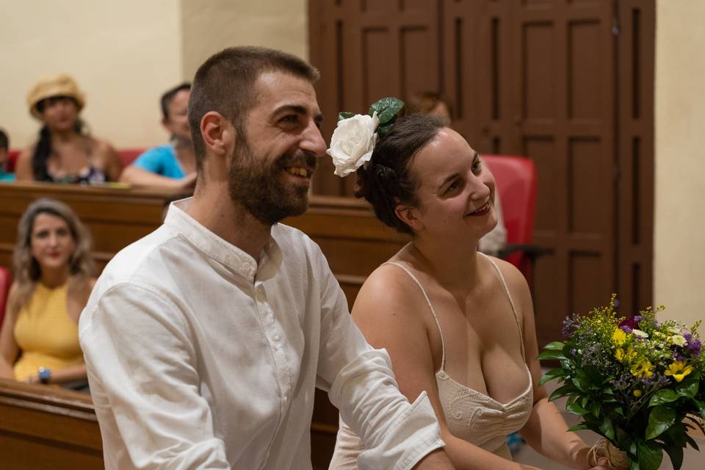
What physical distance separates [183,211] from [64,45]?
581 cm

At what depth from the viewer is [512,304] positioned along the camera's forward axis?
2293 mm

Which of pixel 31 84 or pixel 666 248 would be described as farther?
pixel 31 84

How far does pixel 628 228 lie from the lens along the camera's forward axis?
18.2ft

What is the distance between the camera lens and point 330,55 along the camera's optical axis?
6.69 m

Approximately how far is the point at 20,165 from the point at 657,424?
528 cm

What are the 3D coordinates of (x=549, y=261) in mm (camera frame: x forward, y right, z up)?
(5805, 1166, -158)

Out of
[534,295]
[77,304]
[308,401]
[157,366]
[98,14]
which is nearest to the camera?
[157,366]

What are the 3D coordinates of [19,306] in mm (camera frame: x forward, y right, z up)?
(4227, -1434, -308)

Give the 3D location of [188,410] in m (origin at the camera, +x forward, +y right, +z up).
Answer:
(1.50, -0.25, -0.27)

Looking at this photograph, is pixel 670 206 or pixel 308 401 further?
pixel 670 206

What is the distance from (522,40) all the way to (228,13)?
6.85 feet

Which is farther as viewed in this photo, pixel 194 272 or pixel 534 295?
pixel 534 295

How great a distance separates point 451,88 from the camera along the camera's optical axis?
6148 millimetres

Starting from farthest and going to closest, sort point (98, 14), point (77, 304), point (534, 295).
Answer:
point (98, 14)
point (534, 295)
point (77, 304)

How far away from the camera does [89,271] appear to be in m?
4.30

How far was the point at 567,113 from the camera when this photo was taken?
18.7 ft

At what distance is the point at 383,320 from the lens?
83.1 inches

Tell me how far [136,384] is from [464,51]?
487 cm

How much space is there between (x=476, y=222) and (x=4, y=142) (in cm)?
510

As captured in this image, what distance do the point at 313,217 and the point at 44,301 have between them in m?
1.21

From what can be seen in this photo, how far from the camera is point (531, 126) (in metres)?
5.84

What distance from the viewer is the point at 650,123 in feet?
17.9
